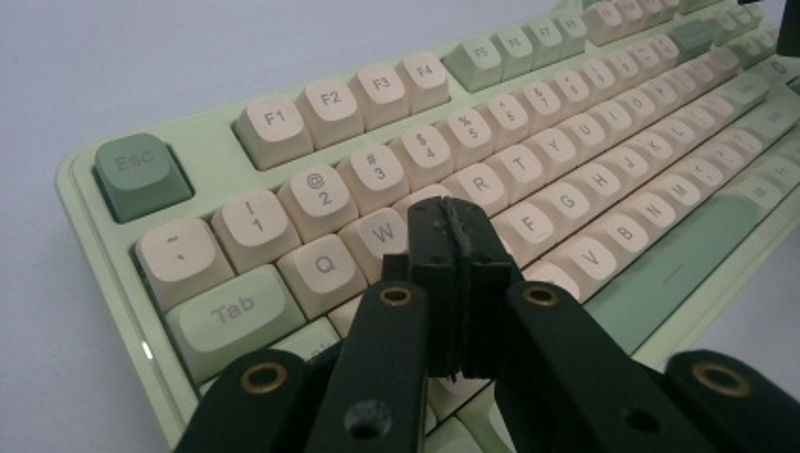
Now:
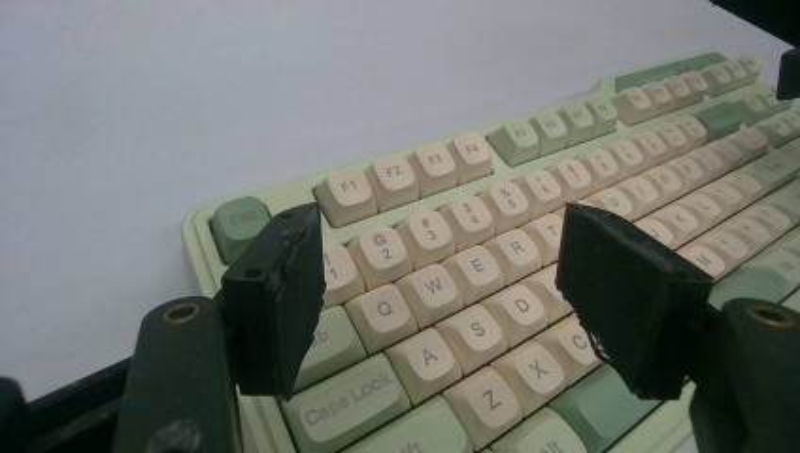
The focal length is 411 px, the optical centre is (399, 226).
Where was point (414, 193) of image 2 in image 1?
[357, 124]
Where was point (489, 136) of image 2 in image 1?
[445, 57]
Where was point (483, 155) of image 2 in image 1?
[438, 78]
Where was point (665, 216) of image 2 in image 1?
[638, 143]
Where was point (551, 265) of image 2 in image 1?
[519, 202]
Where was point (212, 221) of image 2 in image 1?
[96, 170]
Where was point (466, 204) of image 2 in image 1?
[420, 136]
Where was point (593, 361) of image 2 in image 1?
hidden
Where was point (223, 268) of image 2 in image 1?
[115, 227]
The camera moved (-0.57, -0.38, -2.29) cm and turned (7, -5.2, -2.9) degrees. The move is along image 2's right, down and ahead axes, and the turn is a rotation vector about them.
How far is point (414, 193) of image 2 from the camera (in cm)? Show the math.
Match in image 1: (357, 124)
Lens distortion: small
Corrected for the turn = (357, 124) rotated by (-7, 5.2, 2.9) degrees = (399, 175)
Disparity in y = 175 - 193 = -18 px
Pixels from centre = 175 - 226 = -51 px
Depth = (focal length · move down - pixels from centre · move ahead) / disparity = (411 · (-0.38) - (-51) · (-2.29)) / (-18) = (-156.18 - 116.79) / (-18) = -272.97 / (-18) = 15.2 cm
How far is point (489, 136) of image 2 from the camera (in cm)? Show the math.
Match in image 1: (445, 57)
Lens distortion: small
Corrected for the turn = (445, 57) rotated by (-7, 5.2, 2.9) degrees = (488, 114)
Disparity in y = 114 - 136 = -22 px
Pixels from centre = 114 - 226 = -112 px
Depth = (focal length · move down - pixels from centre · move ahead) / disparity = (411 · (-0.38) - (-112) · (-2.29)) / (-22) = (-156.18 - 256.48) / (-22) = -412.66 / (-22) = 18.8 cm
